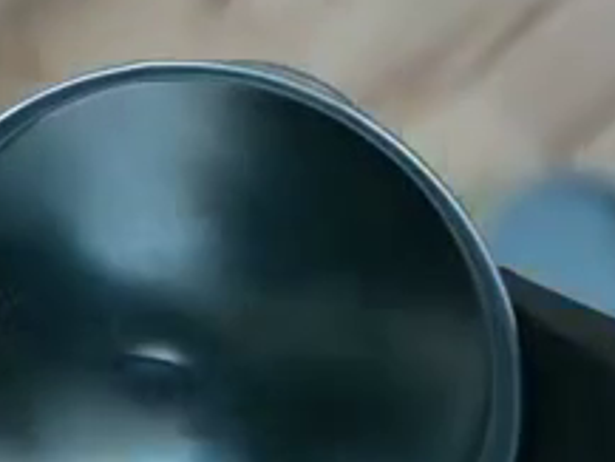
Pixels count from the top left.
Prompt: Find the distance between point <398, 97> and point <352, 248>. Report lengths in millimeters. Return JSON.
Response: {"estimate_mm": 243}

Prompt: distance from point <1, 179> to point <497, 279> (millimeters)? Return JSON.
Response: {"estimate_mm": 53}

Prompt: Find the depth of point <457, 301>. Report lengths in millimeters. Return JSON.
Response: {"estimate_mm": 102}

